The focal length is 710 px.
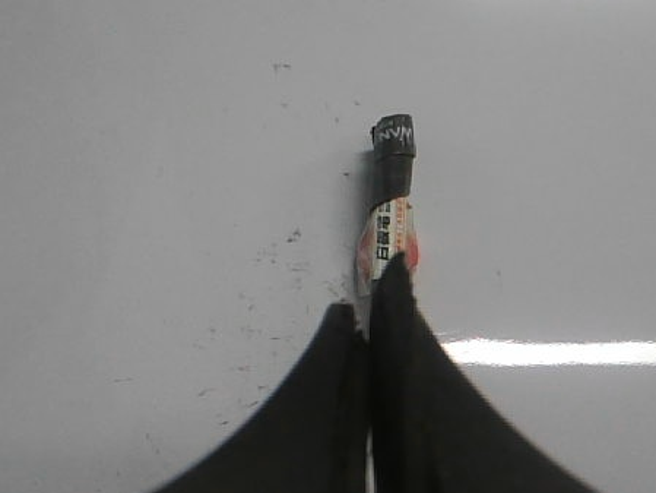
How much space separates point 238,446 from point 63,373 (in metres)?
0.296

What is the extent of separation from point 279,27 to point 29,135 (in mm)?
139

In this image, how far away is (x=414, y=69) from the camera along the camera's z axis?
1.213ft

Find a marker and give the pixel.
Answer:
(390,185)

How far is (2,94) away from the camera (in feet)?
1.241

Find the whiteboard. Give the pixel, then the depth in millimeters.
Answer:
(127, 89), 375 millimeters

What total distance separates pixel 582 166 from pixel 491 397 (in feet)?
0.406

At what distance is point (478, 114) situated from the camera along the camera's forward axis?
14.30 inches

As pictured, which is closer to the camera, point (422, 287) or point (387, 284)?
point (387, 284)

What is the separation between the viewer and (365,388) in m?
0.112

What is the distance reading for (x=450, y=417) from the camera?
85 mm

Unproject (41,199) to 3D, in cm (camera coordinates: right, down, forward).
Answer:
(-14.1, -2.4, 36.7)

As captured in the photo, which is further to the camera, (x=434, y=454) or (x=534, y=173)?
(x=534, y=173)

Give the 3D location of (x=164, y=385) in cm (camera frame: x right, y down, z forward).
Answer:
(-7.6, 6.4, 34.7)

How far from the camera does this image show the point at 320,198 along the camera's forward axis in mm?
359

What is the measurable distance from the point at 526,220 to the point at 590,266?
0.125 feet

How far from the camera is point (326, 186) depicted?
361 millimetres

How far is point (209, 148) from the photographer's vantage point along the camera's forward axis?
1.205ft

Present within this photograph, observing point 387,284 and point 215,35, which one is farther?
point 215,35
